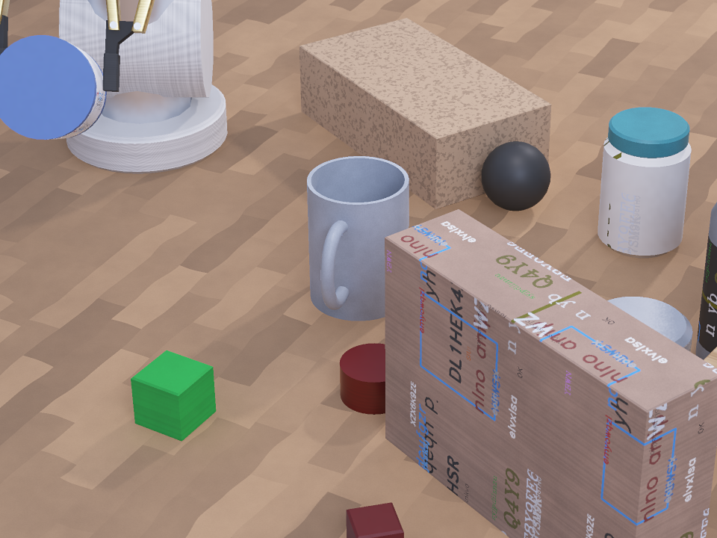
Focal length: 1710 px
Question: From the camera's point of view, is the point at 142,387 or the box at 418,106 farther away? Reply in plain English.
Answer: The box at 418,106, by depth.

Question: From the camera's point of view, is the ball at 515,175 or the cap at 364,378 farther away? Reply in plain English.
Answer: The ball, by depth.

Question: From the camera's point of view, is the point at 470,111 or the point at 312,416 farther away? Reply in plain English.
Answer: The point at 470,111, by depth.

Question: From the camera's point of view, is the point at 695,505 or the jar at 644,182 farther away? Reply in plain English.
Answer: The jar at 644,182, by depth.

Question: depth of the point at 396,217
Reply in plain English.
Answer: 4.0 feet from the camera.

